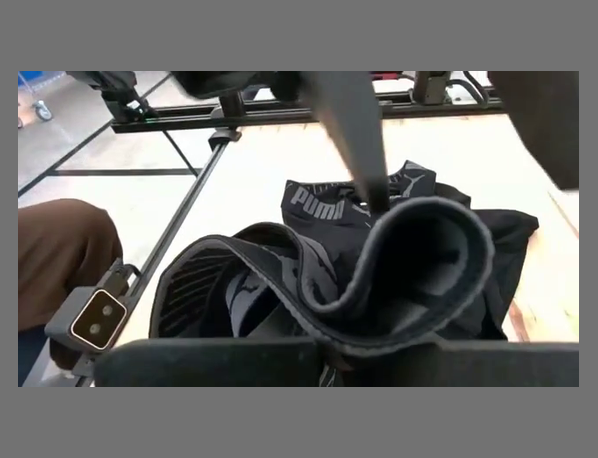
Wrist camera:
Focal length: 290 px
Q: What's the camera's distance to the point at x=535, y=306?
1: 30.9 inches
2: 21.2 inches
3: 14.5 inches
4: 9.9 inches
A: 4: 9.9 inches
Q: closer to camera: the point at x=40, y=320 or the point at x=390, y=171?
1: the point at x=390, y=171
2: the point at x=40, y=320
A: 1: the point at x=390, y=171
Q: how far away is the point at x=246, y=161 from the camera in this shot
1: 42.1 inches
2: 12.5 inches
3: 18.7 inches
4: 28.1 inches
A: 3: 18.7 inches
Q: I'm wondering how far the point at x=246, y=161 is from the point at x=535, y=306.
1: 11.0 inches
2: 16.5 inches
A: 2: 16.5 inches
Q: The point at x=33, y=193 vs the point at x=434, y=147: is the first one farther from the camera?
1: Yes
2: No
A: 1: Yes
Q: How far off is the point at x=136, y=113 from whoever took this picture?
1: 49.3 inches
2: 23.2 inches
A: 2: 23.2 inches
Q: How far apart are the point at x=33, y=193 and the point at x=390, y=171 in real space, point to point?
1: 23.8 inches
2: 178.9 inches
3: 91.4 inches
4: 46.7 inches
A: 3: 91.4 inches
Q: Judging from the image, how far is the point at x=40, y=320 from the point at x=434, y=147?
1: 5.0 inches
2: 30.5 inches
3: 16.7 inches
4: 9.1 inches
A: 2: 30.5 inches
